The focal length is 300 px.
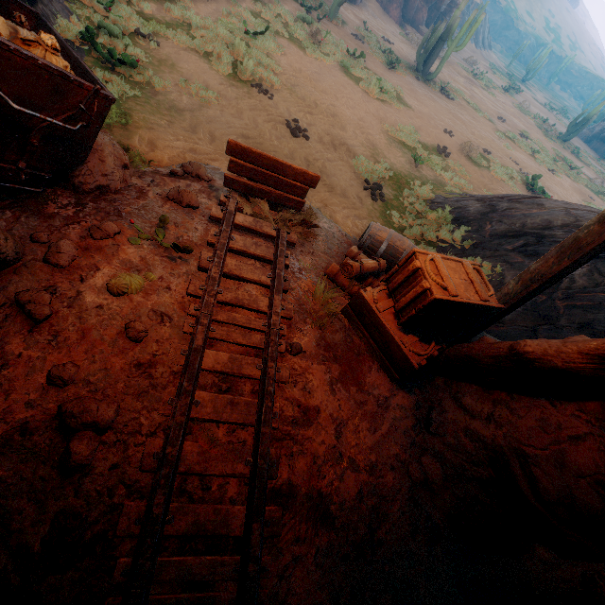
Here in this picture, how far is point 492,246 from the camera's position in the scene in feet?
18.5

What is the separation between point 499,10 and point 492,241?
2891 inches

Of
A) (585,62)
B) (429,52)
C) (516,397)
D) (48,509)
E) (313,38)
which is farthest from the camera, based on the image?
(585,62)

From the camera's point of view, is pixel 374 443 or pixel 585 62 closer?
pixel 374 443

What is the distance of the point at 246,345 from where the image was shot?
3.11 m

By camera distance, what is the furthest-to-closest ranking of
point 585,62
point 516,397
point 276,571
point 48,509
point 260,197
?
point 585,62 > point 260,197 > point 516,397 > point 276,571 > point 48,509

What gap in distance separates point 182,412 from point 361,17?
23.8 metres

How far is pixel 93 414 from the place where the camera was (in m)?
2.18

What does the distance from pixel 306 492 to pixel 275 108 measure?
7.90m

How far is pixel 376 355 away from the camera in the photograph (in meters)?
3.63

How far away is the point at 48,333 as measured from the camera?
237 cm

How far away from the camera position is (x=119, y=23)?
630 cm

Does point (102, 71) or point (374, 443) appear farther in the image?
point (102, 71)

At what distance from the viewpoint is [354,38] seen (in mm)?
14492

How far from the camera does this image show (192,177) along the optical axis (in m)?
4.42

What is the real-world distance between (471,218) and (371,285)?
12.4 ft

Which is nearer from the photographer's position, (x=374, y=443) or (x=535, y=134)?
(x=374, y=443)

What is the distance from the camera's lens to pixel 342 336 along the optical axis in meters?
3.69

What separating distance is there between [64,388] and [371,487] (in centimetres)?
276

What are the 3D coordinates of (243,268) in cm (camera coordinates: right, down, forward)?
(-70, -40, 357)

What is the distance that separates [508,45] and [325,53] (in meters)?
63.8

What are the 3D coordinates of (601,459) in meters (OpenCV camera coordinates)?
(2.25, 1.18, 2.28)

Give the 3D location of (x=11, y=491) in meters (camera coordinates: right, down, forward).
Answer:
(-1.86, 1.21, 1.94)
